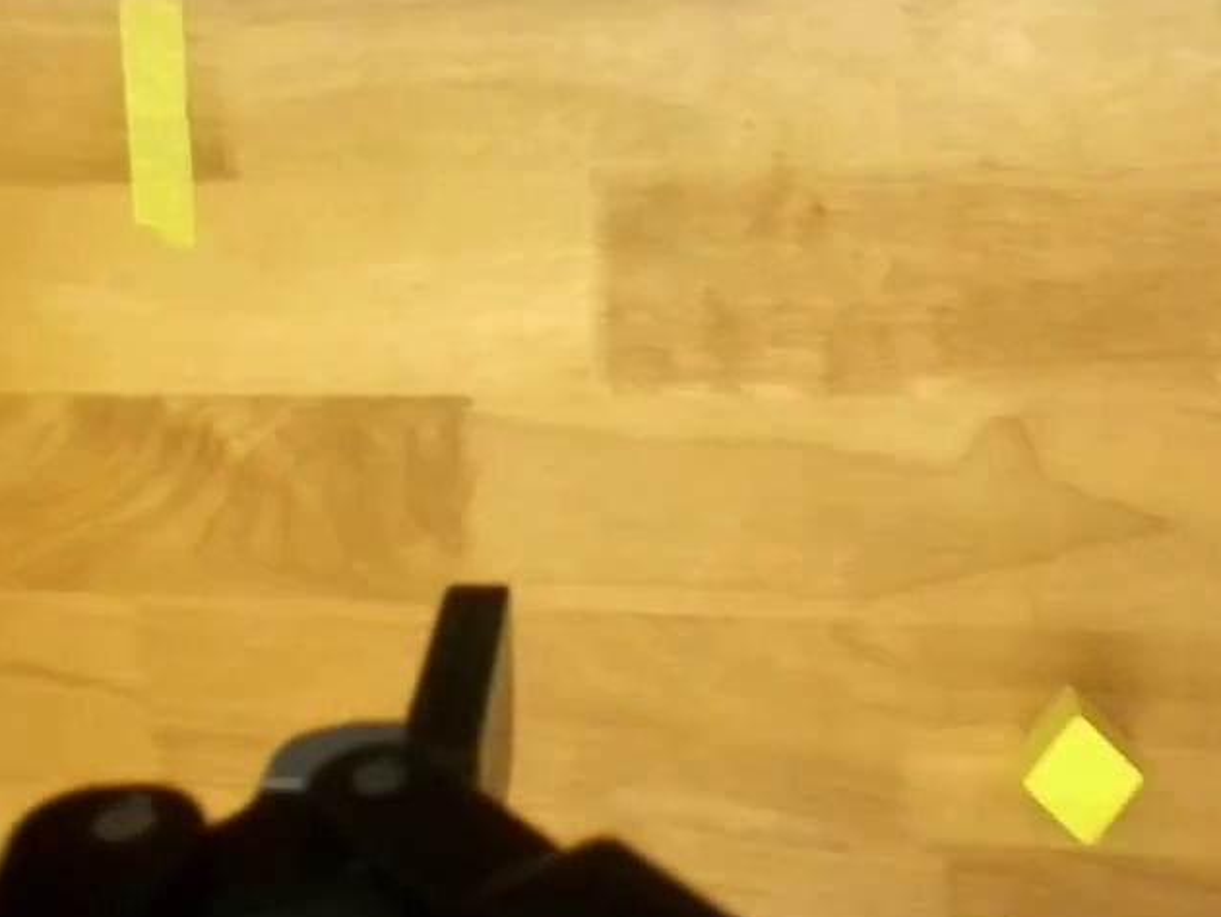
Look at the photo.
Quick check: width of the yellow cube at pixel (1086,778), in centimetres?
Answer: That'd be about 3.6 cm.
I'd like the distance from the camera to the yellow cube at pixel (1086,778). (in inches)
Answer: About 17.3 in.
